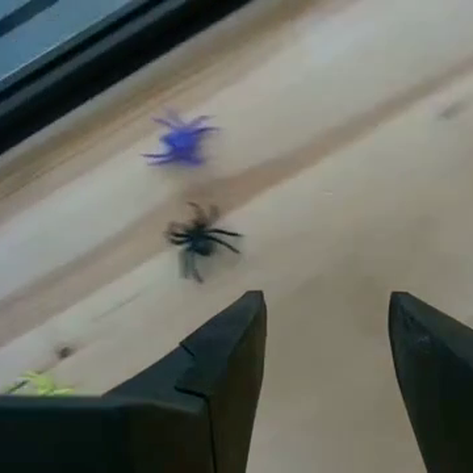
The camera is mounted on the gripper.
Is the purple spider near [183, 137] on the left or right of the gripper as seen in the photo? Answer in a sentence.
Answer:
To center on the purple spider near [183, 137], the arm must translate left.
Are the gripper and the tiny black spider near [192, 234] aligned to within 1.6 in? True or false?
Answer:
false
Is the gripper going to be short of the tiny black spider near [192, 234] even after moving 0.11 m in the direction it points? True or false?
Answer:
false
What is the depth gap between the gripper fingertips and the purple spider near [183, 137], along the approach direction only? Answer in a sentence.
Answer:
The forward distance from the fingertips along the gripper's pointing direction to the purple spider near [183, 137] is 10.9 cm.
